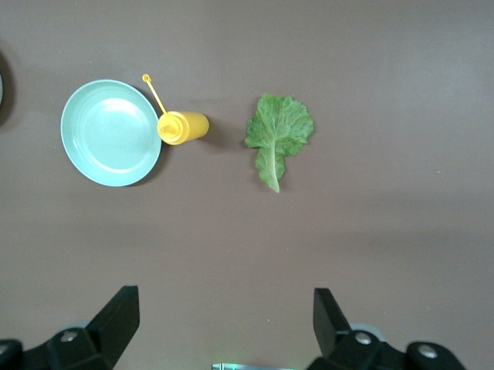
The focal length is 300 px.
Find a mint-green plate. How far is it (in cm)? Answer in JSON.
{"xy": [110, 138], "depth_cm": 58.0}
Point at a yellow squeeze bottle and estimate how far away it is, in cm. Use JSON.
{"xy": [179, 127], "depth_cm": 41.8}
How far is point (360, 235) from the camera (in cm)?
57.9
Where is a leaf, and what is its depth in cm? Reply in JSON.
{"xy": [280, 127], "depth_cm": 53.6}
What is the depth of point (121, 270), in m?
0.65
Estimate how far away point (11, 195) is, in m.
0.63
